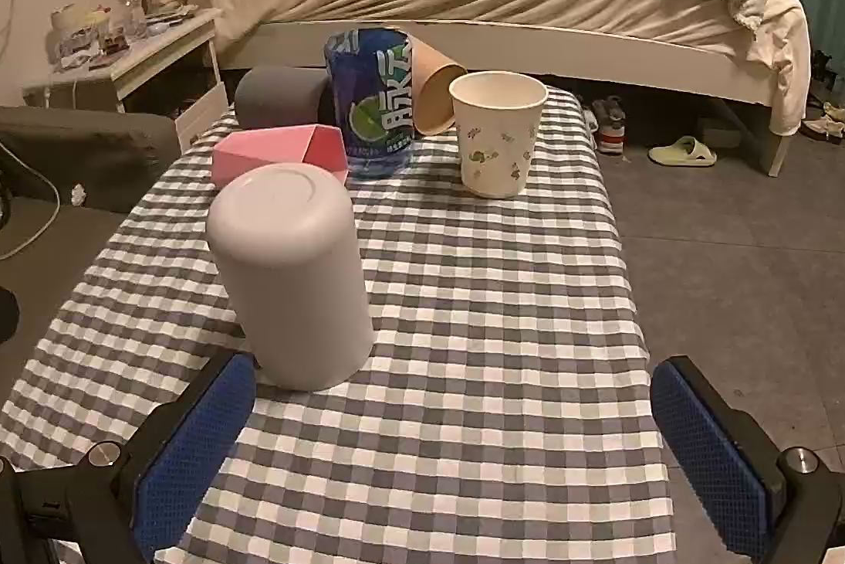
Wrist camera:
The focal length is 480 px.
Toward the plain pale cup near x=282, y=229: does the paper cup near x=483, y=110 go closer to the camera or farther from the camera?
closer
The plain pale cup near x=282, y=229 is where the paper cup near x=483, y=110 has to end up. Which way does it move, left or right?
left
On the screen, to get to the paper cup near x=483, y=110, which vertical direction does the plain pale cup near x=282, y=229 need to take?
up
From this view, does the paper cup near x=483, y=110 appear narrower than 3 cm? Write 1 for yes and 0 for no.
0
